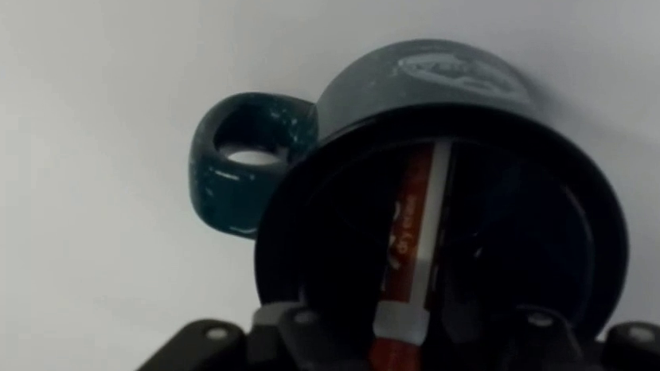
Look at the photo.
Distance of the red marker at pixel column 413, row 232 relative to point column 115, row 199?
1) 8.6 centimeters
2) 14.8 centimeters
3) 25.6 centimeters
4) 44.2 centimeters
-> 2
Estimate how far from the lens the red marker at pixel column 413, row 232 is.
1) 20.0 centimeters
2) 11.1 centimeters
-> 1
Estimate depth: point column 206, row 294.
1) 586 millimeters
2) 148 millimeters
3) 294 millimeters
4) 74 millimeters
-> 3
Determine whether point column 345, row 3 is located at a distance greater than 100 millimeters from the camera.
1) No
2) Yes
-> 2
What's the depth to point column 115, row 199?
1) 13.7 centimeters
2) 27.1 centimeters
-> 2
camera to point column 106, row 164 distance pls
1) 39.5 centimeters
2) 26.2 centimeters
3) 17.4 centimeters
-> 2
